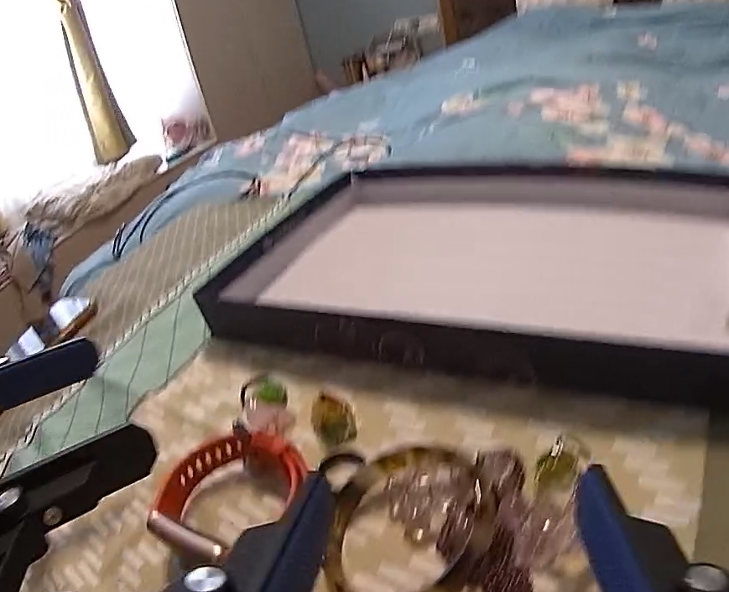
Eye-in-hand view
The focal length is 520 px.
**Question:** From the camera's viewpoint, is the spot at (172, 18) closer in than the spot at (695, 468)?
**Answer:** no

**Question:** Depth estimate for the spot at (376, 362), please. (in cm)
**Answer:** about 24.4 cm

**Question:** What is the distance between the camera and the spot at (424, 115) in cm?
**Answer:** about 100.9 cm

**Question:** Let me know how far beyond the spot at (569, 461) the spot at (455, 280) sits along the viewing direction. (in cm)
**Answer:** about 12.4 cm

**Question:** What distance is the spot at (127, 314) from the camera at in cm?
**Answer:** about 38.3 cm

**Question:** I need the actual distance from the spot at (172, 18) to the spot at (569, 461), not the on-screen one. (in cm)
**Answer:** about 267.9 cm

